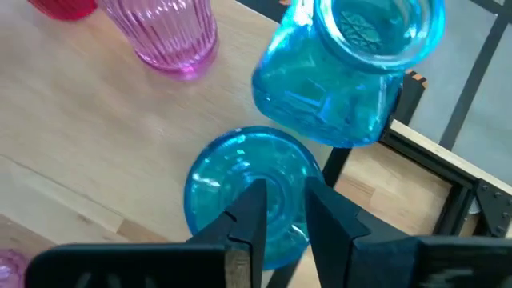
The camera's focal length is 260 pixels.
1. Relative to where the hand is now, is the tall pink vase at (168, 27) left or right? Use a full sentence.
To line up with the tall pink vase at (168, 27), the gripper must shift left.
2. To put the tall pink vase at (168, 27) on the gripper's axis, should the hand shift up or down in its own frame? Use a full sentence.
In the gripper's own frame, pointing straight at the tall pink vase at (168, 27) requires the gripper to move up.
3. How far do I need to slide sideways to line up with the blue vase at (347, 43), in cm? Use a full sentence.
The lateral move that lines the hand up with the blue vase at (347, 43) is 1.8 centimeters right.
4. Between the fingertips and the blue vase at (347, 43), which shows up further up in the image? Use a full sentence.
The blue vase at (347, 43) is further up in the image.
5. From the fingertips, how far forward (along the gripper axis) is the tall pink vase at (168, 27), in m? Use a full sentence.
Only counting the approach direction, the tall pink vase at (168, 27) is forward of the fingertip plane by 0.062 meters.
